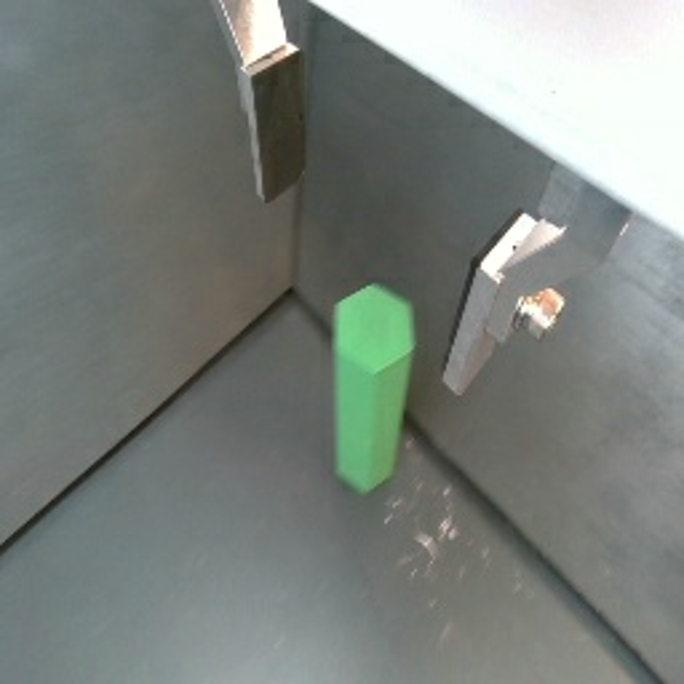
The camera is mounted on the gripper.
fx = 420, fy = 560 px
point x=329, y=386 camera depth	308 mm.
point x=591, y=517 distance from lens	224 mm.
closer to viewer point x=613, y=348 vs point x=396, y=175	Point x=613, y=348.
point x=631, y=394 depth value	218 mm.
